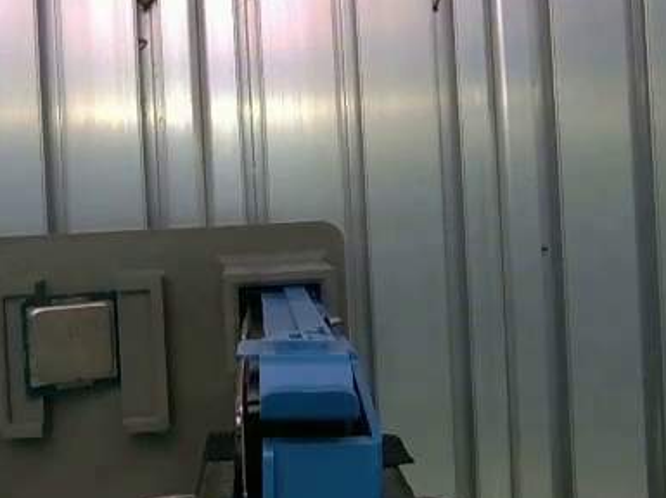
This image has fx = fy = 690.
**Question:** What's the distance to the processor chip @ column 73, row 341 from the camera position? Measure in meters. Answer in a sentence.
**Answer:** From the viewpoint of this photo, the processor chip @ column 73, row 341 is 0.253 m away.

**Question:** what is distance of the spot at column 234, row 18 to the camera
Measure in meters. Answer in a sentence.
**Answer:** Seen from the camera, the spot at column 234, row 18 lies at a depth of 0.270 m.

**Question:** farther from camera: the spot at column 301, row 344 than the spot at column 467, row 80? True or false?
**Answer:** False

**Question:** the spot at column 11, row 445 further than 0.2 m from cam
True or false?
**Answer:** True

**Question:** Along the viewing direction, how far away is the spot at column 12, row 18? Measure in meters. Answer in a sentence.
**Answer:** The spot at column 12, row 18 lies at roughly 0.257 m from the camera.

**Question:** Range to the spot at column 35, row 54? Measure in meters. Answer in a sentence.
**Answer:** The distance between the lens and the spot at column 35, row 54 is 0.259 m.

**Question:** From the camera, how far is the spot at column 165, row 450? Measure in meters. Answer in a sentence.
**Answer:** The distance between the lens and the spot at column 165, row 450 is 0.269 m.

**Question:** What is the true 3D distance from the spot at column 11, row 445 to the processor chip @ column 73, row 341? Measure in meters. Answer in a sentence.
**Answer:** Measured point to point, the spot at column 11, row 445 and the processor chip @ column 73, row 341 are 0.051 m apart.

